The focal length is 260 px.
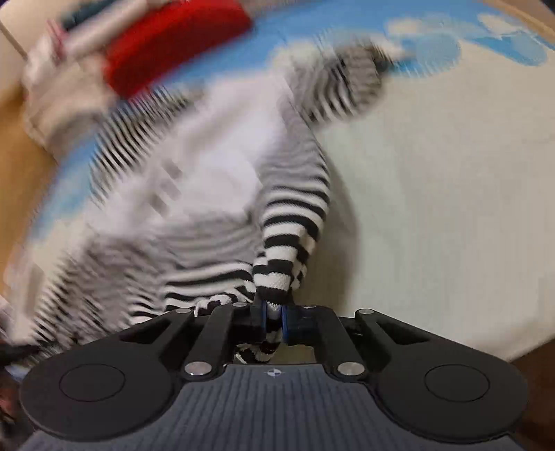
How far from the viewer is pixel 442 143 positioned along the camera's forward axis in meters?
0.259

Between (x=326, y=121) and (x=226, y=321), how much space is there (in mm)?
344

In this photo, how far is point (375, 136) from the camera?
30.6 cm

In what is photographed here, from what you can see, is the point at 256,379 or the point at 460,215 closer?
the point at 256,379

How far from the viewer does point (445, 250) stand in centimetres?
21.0

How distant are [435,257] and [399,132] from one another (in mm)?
175

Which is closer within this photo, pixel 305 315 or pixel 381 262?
pixel 305 315

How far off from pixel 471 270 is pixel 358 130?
22.8 cm

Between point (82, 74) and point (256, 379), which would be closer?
point (256, 379)

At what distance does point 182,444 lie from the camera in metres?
0.032

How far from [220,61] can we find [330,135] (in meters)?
0.631

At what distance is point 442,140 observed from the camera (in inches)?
10.23

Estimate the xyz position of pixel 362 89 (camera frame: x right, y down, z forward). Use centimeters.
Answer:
(13.3, -22.1, 34.3)

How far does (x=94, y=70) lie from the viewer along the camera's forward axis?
2.324ft

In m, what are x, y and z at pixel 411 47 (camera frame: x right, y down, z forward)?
(0.272, -0.372, 0.368)

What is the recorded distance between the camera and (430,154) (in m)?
0.260

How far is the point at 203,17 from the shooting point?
0.613 m

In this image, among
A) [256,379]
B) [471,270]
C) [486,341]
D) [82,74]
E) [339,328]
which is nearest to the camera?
[256,379]

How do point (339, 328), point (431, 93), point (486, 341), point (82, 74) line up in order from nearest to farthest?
1. point (339, 328)
2. point (486, 341)
3. point (431, 93)
4. point (82, 74)

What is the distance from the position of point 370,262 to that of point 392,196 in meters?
0.078

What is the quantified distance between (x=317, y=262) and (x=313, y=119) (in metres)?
0.222

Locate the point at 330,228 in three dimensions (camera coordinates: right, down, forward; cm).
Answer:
(5.8, -0.5, 27.5)

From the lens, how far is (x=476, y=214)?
0.683 ft
